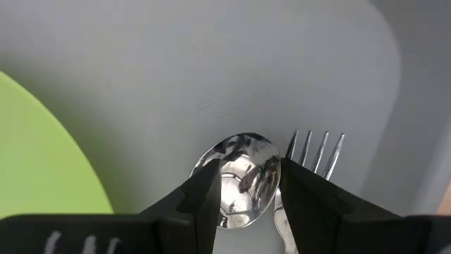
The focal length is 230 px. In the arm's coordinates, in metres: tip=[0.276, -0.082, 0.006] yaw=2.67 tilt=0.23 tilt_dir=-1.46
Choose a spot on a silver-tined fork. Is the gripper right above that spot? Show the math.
Silver-tined fork: at (319, 152)
Where the gripper would land: (249, 164)
Gap right in the picture ≈ 0.035 m
Gap up in the picture ≈ 0.006 m
Picture right, in the arm's axes = (cos(yaw), sin(yaw)) = (cos(2.67), sin(2.67)) = (-0.891, 0.454)
Picture up, in the arm's axes = (-sin(yaw), cos(yaw)) = (-0.454, -0.891)
Move = gap right × picture right + gap up × picture up = 0.035 × (-0.891, 0.454) + 0.006 × (-0.454, -0.891) = (-0.034, 0.011) m
Target = tip + move = (0.276, -0.082) + (-0.034, 0.011) = (0.242, -0.071) m
Distance to move = √((-0.034)² + 0.011²) = 0.036 m
Lined up (within 0.02 m)? 0.036 ≥ 0.02, so no
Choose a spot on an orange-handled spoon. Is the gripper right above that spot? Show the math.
Orange-handled spoon: at (239, 177)
Where the gripper would land: (249, 164)
Gap right in the picture ≈ -0.004 m
Gap up in the picture ≈ -0.007 m
Picture right, in the arm's axes = (cos(yaw), sin(yaw)) = (cos(2.67), sin(2.67)) = (-0.891, 0.454)
Picture up, in the arm's axes = (-sin(yaw), cos(yaw)) = (-0.454, -0.891)
Move = gap right × picture right + gap up × picture up = -0.004 × (-0.891, 0.454) + (-0.007) × (-0.454, -0.891) = (0.007, 0.004) m
Target = tip + move = (0.276, -0.082) + (0.007, 0.004) = (0.283, -0.078) m
Distance to move = √(0.007² + 0.004²) = 0.008 m
Lined up (within 0.02 m)? 0.008 < 0.02, so yes
